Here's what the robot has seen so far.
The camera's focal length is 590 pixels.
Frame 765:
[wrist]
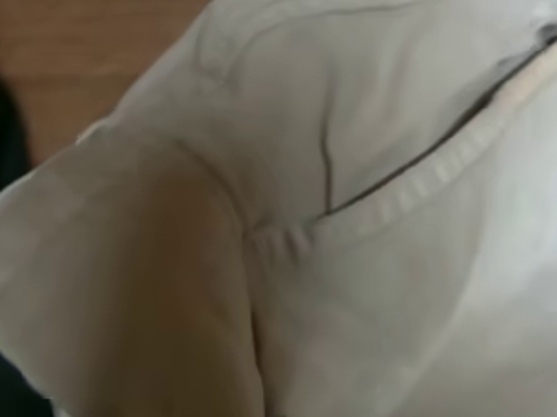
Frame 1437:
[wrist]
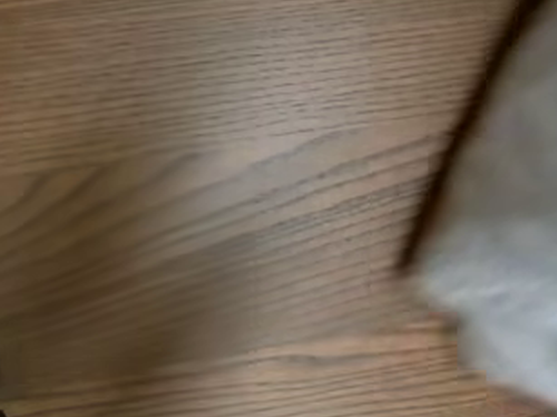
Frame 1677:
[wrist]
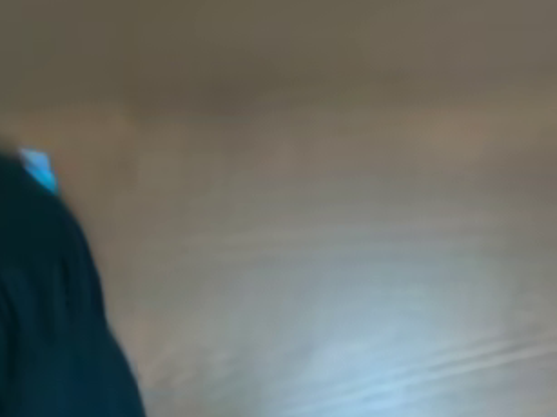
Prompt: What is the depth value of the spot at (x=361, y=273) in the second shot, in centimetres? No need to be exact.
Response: 35 cm.

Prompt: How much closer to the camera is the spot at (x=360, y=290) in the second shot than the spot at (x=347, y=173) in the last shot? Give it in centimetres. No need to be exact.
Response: 22 cm.

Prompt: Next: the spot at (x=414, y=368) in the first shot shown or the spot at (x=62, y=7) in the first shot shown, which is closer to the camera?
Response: The spot at (x=414, y=368) in the first shot shown.

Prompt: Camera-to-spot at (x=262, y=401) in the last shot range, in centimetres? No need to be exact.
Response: 48 cm.

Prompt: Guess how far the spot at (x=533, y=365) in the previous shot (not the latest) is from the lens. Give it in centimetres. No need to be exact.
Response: 36 cm.

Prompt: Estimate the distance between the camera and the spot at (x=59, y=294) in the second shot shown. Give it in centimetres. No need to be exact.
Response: 32 cm.

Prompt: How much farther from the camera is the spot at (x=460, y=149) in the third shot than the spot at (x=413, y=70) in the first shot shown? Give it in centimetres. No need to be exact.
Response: 36 cm.

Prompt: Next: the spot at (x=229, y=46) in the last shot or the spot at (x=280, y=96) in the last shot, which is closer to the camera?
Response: The spot at (x=229, y=46) in the last shot.

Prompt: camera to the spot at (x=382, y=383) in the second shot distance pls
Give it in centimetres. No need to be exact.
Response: 35 cm.

